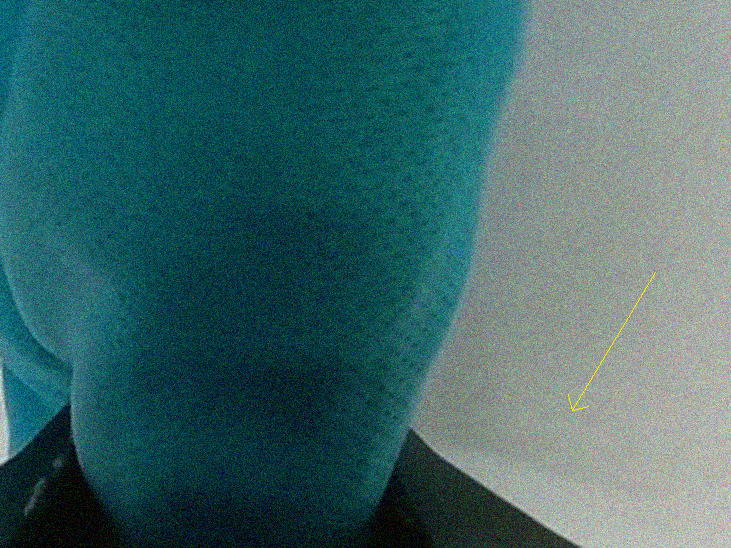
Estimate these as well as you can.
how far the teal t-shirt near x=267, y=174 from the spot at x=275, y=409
The distance is about 2.2 cm.

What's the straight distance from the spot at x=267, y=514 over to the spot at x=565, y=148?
That's roughly 5.9 cm.

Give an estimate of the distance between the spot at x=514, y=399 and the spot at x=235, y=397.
Looks like 6.7 cm.

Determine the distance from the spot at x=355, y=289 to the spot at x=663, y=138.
My estimate is 5.1 cm.

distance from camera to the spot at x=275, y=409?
Roughly 8.8 cm from the viewpoint.

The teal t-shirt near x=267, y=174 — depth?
It's about 7.9 cm away.

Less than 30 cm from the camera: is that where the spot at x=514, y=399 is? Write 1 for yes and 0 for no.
1

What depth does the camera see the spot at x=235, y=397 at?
Approximately 8.7 cm.

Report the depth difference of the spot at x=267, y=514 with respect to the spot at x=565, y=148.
Looks like -2.9 cm.

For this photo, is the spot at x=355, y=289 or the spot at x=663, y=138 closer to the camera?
I'd say the spot at x=355, y=289.

